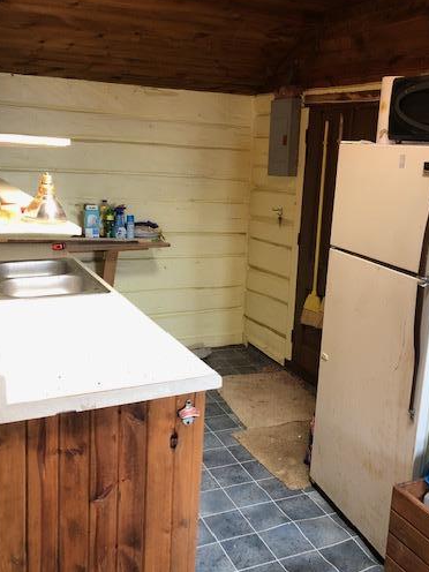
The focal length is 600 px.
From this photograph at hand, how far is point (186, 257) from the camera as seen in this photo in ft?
15.4

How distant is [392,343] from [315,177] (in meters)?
1.92

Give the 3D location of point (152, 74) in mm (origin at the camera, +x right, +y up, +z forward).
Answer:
(-433, 1488, 4139)

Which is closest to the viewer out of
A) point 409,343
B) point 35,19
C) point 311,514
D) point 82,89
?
point 409,343

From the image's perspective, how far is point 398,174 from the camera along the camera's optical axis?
2.32 meters

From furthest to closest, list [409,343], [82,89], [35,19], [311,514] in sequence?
1. [82,89]
2. [35,19]
3. [311,514]
4. [409,343]

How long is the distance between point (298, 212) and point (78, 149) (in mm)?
1611

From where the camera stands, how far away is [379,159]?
2.43 m

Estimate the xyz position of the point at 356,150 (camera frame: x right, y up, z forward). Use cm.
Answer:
(62, 59, 257)

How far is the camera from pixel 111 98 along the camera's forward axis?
4180 mm

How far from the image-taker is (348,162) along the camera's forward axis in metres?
2.63

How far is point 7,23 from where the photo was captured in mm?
3360

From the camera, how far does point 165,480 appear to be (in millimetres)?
1914

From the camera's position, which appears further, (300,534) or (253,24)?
(253,24)

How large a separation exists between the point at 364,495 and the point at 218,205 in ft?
8.77

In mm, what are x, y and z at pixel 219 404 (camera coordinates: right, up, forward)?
(34, -767, 3923)

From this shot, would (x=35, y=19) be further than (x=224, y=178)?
No

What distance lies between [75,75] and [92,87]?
15 cm

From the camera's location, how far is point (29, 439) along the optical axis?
5.66 feet

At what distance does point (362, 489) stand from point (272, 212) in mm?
2405

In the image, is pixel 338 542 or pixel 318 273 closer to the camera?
pixel 338 542

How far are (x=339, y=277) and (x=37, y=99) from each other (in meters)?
2.49

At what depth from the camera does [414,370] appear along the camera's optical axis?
227 cm
